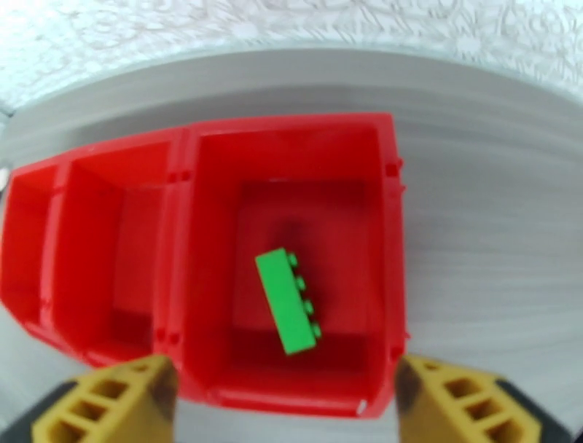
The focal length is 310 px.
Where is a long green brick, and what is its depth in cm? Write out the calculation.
Position in the image: (300, 333)
Endpoints: (272, 250), (305, 349)
Size in pixels = sqrt((305 - 272)^2 + (349 - 250)^2) = 104 px
True size: about 6.5 cm
Distance = focal length * true size / size in pixels = 310 * 6.5 / 104 = 19.4 cm
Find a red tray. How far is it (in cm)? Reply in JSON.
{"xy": [134, 237], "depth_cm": 24.6}
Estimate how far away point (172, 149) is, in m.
0.17
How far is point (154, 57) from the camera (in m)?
0.32
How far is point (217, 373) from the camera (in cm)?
17.9
